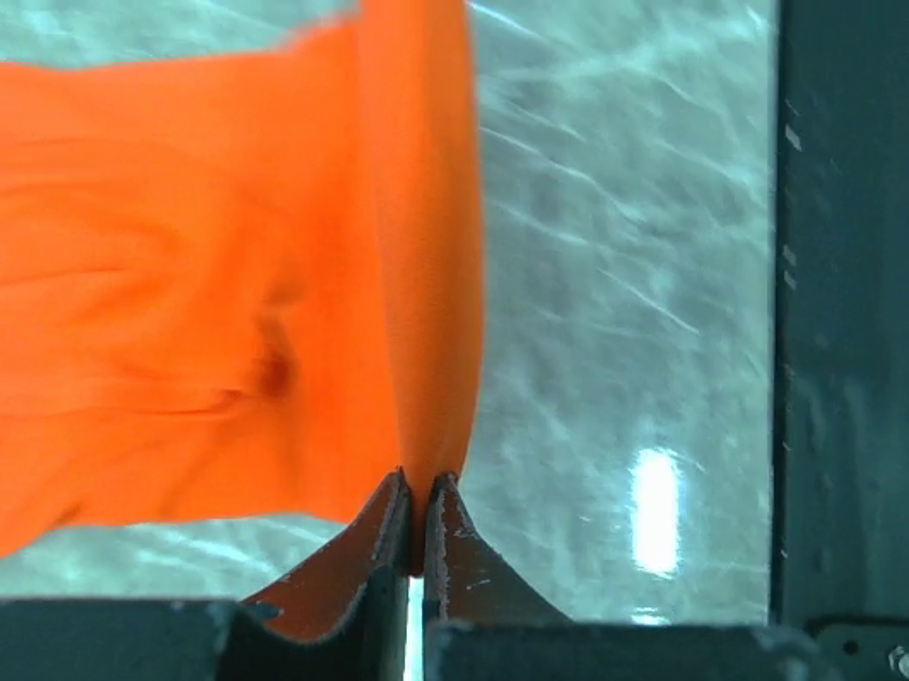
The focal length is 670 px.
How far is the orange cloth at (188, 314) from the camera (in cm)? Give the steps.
Actual size ≈ 21.6 cm
Edges: (154, 61), (216, 516)
Apparent size = √((216 − 154)² + (516 − 61)²) = 459 px
Depth = focal length × actual size / apparent size = 670 × 21.6 / 459 = 31.5 cm
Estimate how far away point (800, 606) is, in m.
0.29
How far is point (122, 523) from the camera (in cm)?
31.3
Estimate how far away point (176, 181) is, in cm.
30.4
